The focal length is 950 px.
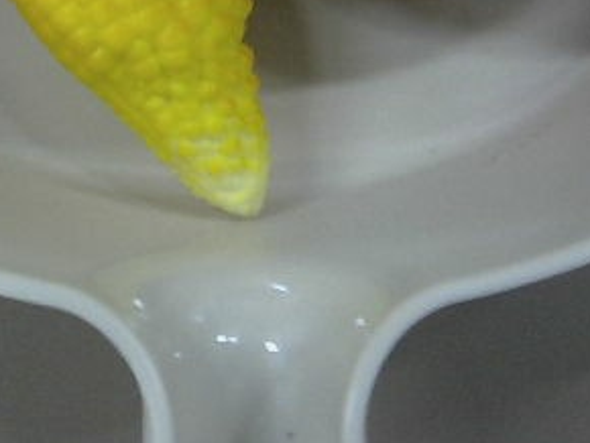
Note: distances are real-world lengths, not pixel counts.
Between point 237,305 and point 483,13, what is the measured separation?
0.288 ft

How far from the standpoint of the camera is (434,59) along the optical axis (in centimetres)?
19.6

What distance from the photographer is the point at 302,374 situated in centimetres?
14.5

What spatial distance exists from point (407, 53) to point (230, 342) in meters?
0.08

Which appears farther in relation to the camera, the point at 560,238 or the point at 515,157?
the point at 515,157

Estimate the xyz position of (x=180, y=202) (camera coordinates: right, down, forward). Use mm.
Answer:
(-22, -4, 184)

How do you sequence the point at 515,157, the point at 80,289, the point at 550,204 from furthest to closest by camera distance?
the point at 515,157
the point at 550,204
the point at 80,289

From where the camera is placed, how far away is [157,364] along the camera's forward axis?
137mm

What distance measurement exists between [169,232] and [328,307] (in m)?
0.04

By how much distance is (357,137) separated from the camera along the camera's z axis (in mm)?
193

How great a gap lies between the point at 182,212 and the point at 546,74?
0.256 ft

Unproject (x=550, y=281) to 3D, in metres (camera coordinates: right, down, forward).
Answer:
(0.053, 0.012, 0.207)

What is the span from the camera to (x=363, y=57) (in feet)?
0.64

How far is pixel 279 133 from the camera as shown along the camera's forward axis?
19.2cm

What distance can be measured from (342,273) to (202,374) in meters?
0.03

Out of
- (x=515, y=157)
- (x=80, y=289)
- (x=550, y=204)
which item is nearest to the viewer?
(x=80, y=289)

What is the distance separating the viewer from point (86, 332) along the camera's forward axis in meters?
0.19

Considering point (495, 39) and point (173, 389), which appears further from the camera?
point (495, 39)

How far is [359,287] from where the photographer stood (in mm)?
147

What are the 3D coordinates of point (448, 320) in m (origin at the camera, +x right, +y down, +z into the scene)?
(0.032, 0.020, 0.204)

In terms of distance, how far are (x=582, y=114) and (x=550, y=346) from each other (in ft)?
0.17

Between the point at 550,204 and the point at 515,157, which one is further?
the point at 515,157

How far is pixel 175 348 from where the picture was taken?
142mm
